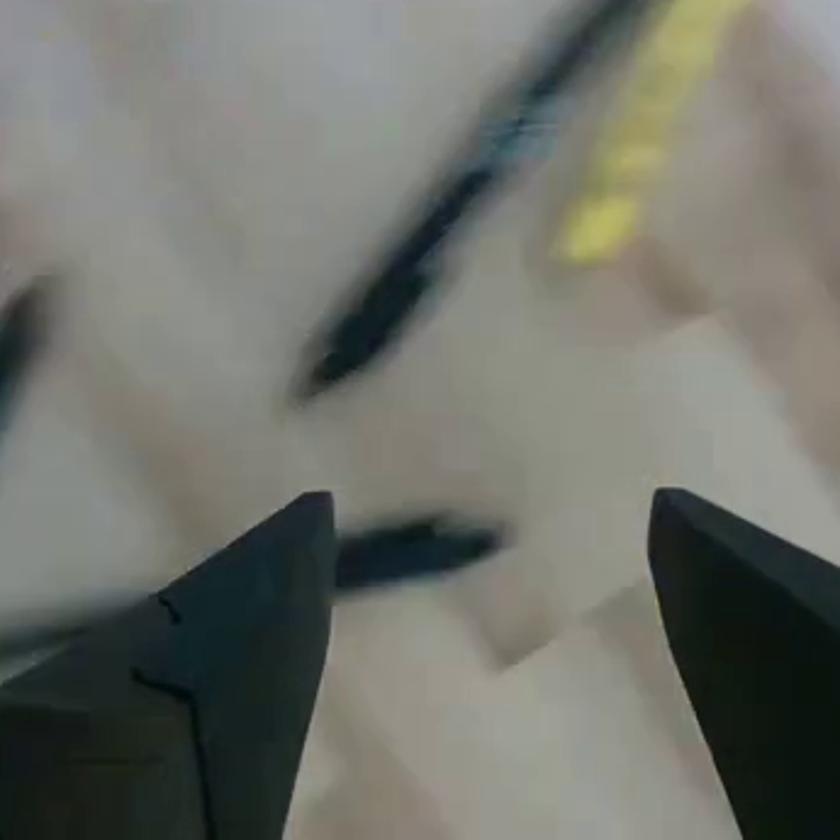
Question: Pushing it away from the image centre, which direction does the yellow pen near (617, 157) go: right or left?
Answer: right

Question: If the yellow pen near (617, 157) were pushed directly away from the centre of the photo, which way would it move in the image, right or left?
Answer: right

